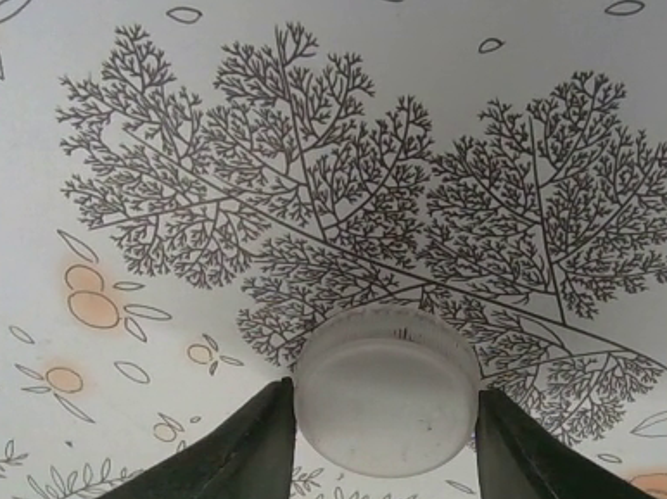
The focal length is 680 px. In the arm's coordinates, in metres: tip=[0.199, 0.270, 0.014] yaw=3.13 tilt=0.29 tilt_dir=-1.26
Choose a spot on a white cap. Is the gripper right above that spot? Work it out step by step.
White cap: at (389, 377)
Going straight down, the gripper lands at: (384, 398)
Offset right in the picture ≈ 0.002 m
Offset up in the picture ≈ 0.012 m
Picture right, in the arm's axes = (cos(yaw), sin(yaw)) = (cos(3.13), sin(3.13)) = (-1.000, 0.012)
Picture up, in the arm's axes = (-sin(yaw), cos(yaw)) = (-0.012, -1.000)
Move = offset right × picture right + offset up × picture up = 0.002 × (-1.000, 0.012) + 0.012 × (-0.012, -1.000) = (-0.002, -0.012) m
Goal = tip + move = (0.199, 0.270) + (-0.002, -0.012) = (0.197, 0.258) m
Distance to move = √((-0.002)² + (-0.012)²) = 0.012 m
Lined up (within 0.02 m)? 0.012 < 0.02, so yes
